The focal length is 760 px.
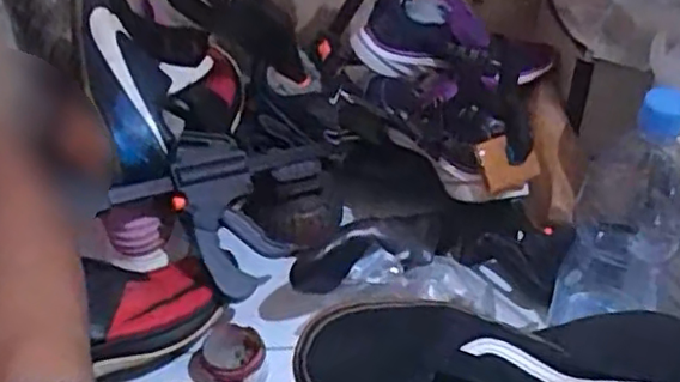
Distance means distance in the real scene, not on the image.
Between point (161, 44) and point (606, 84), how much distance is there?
0.520 metres

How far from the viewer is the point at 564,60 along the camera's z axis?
3.117 ft

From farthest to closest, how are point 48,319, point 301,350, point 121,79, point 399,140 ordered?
point 399,140 → point 121,79 → point 301,350 → point 48,319

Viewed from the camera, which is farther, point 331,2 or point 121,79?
point 331,2

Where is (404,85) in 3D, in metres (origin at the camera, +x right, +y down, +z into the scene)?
(0.077, -0.126, 0.904)

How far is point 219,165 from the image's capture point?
0.767m

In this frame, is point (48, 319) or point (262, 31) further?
point (262, 31)

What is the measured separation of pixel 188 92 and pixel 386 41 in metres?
0.231

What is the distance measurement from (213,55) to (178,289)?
1.190ft

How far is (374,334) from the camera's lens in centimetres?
48.5

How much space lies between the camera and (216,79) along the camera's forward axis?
100.3 cm

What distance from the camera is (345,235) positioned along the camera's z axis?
722 mm

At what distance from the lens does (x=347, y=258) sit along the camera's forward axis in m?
0.721

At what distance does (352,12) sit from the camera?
898mm

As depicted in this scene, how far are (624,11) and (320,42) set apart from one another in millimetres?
356

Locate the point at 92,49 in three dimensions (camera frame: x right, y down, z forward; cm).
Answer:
(-23.3, -13.4, 74.7)

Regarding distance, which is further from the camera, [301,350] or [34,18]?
[34,18]

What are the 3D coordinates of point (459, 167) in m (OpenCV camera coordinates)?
(0.115, -0.023, 0.724)

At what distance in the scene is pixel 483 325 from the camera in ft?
1.561

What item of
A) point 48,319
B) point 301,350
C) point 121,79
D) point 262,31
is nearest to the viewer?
point 48,319

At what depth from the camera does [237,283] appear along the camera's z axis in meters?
0.734

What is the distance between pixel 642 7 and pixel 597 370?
0.550m

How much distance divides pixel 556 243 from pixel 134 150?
454mm
